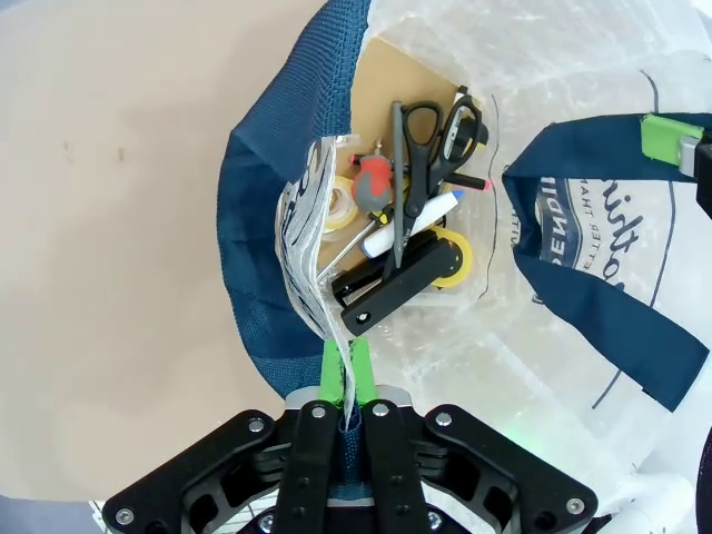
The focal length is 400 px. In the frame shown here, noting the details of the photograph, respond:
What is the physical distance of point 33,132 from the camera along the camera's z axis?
10.89 inches

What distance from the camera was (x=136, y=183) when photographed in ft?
1.058

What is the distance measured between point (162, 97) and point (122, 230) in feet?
0.418

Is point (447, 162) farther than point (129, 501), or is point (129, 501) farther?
point (447, 162)

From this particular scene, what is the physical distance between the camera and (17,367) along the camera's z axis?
323 millimetres

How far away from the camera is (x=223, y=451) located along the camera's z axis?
90 mm

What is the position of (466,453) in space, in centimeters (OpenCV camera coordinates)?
(2.8, 4.6, 9.4)

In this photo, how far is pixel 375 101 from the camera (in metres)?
0.303

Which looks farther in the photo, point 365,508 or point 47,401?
point 47,401

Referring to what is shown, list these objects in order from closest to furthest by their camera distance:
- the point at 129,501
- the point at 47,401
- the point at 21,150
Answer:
the point at 129,501 → the point at 21,150 → the point at 47,401

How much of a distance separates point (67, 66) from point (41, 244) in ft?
0.564

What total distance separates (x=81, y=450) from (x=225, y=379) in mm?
215

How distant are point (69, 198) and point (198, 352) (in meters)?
0.199

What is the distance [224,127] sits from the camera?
33.3 centimetres

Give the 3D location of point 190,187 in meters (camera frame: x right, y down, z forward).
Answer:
(-0.149, -0.077, 0.339)

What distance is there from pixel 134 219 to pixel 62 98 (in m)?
0.141

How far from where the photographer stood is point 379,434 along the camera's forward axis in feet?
0.322

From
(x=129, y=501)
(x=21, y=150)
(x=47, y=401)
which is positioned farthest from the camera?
(x=47, y=401)

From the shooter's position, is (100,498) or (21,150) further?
(100,498)

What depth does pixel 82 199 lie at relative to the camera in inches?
12.20

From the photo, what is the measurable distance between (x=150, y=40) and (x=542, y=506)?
409mm

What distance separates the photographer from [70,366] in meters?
0.343

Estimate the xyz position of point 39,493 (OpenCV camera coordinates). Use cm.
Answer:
(-42.9, 29.9, 36.2)
